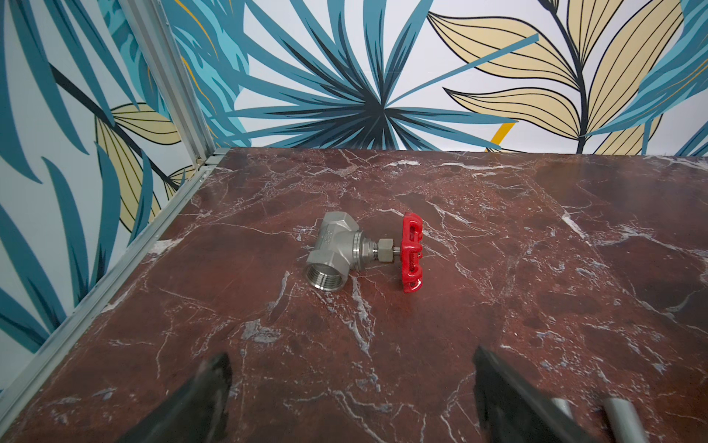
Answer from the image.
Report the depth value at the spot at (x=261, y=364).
Approximately 18.3 cm.
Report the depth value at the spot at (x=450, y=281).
Approximately 23.3 cm.
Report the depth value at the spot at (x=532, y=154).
Approximately 40.3 cm.
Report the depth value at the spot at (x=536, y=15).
Approximately 32.5 cm.
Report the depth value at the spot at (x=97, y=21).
Approximately 28.2 cm.
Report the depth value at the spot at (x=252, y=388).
Approximately 17.2 cm.
